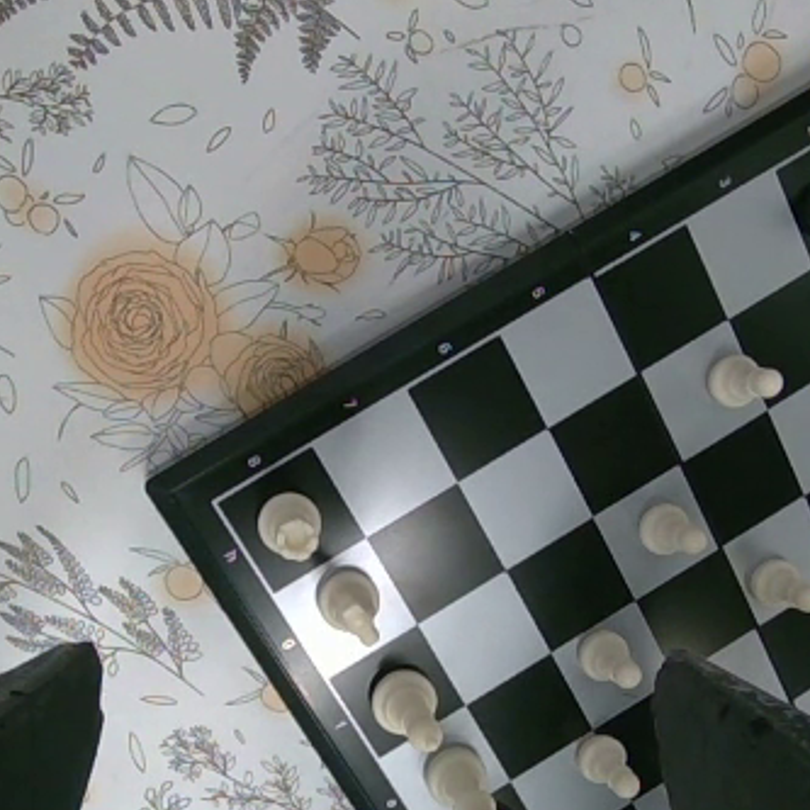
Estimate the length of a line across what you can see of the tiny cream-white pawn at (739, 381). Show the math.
Physical size ≈ 2.3 cm
Edge pixels: (706, 381), (782, 381)
Size in the image = 782 - 706 = 76 px
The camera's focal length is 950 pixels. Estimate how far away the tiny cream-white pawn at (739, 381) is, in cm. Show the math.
Distance = focal length · physical size / size in the image = 950 · 2.3 / 76 = 28.8 cm
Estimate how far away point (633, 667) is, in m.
0.29
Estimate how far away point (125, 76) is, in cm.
25.6
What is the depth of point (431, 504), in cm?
28.1
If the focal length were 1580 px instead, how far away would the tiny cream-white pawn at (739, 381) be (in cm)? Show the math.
Distance = focal length · physical size / size in the image = 1580 · 2.3 / 76 = 47.8 cm
